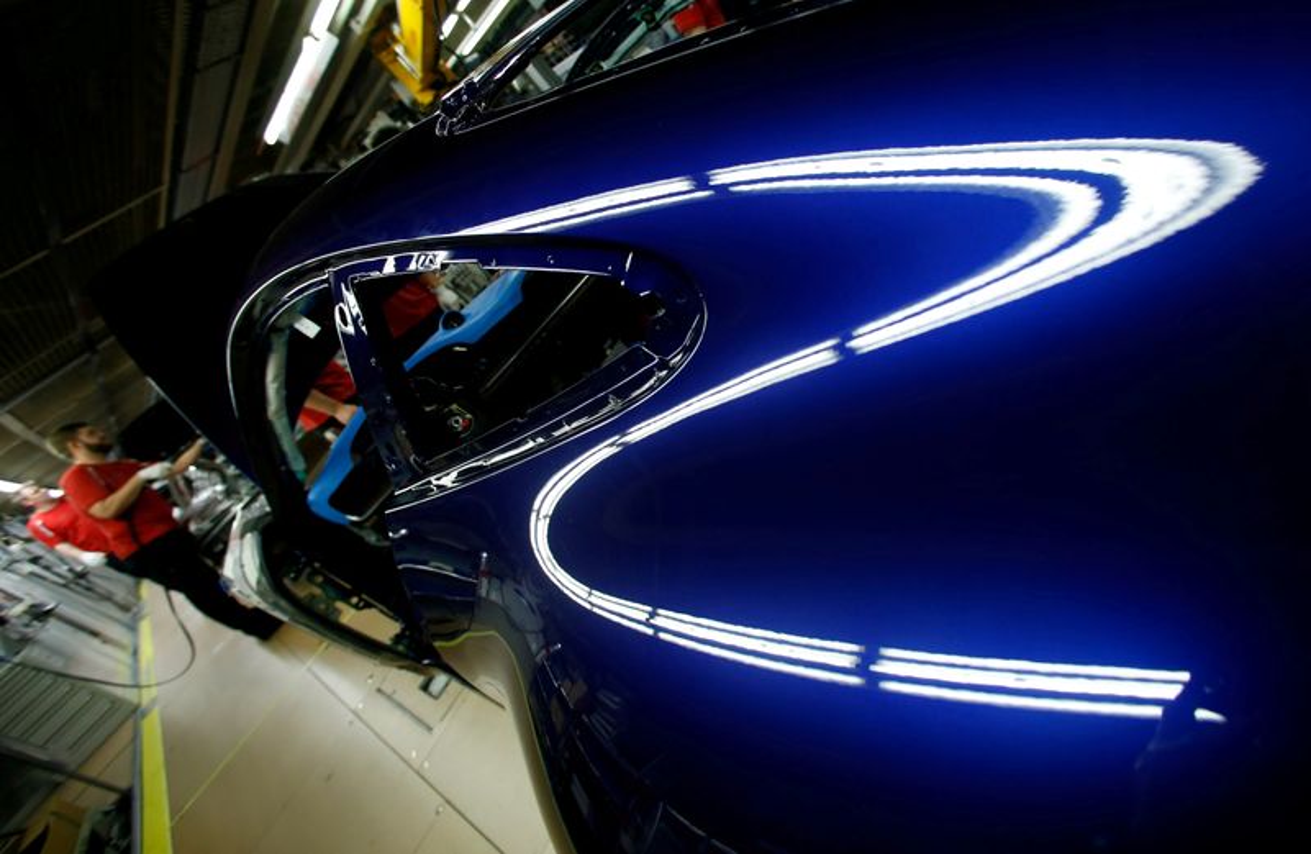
Query: Which of the two, the red shirt at (x=130, y=522) or point (x=1165, y=482), is further from the camera?
Result: The red shirt at (x=130, y=522)
Query: how far between the worker's dark trousers at (x=195, y=582) and the red shirt at (x=130, y=522)
Result: Roughly 1.6 ft
Query: Please report the distance between the lens and the worker in red shirt at (x=146, y=523).
Result: Roughly 11.4 ft
